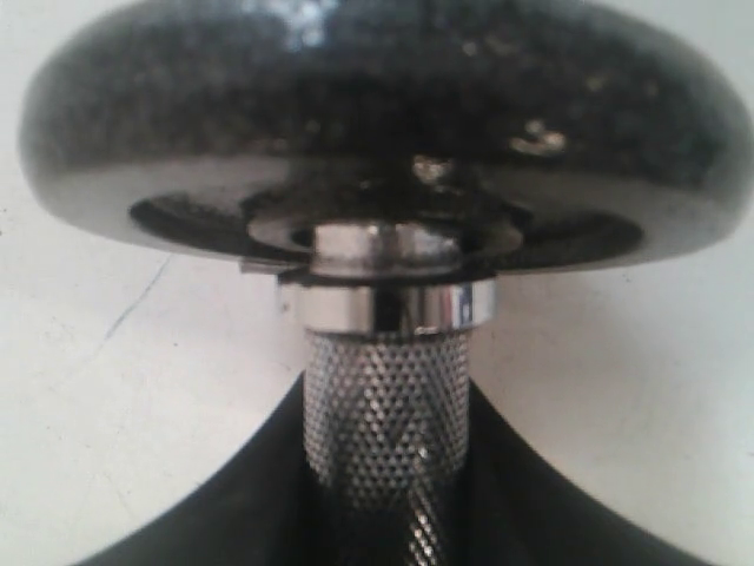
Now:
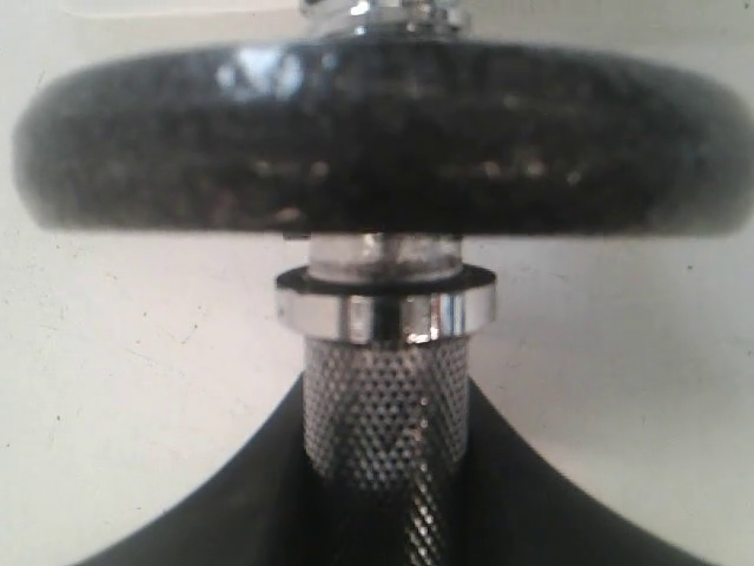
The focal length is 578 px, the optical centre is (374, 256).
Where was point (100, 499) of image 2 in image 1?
out of view
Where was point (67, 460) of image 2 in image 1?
out of view
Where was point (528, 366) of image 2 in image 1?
hidden
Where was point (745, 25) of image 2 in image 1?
out of view
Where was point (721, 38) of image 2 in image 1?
out of view
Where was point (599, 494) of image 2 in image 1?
hidden
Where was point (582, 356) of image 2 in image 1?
hidden
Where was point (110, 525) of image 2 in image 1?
out of view
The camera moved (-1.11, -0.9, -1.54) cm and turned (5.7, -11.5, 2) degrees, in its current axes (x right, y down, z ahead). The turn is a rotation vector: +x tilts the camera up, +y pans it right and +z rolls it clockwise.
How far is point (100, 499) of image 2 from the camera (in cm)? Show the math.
Match in image 1: out of view, so can't triangulate
Depth ≈ 19.7 cm
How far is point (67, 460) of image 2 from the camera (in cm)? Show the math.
Match in image 1: out of view, so can't triangulate
Depth ≈ 20.2 cm
